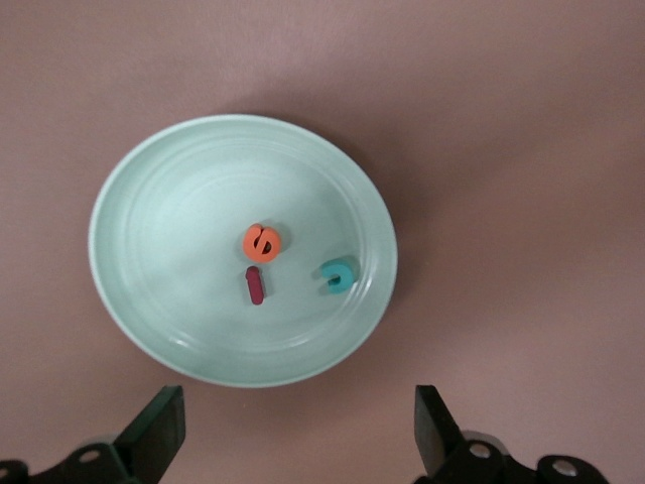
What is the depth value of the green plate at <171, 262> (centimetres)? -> 27.0
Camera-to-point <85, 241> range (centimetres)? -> 26.4
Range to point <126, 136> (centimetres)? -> 24.1
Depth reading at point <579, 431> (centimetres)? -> 37.5
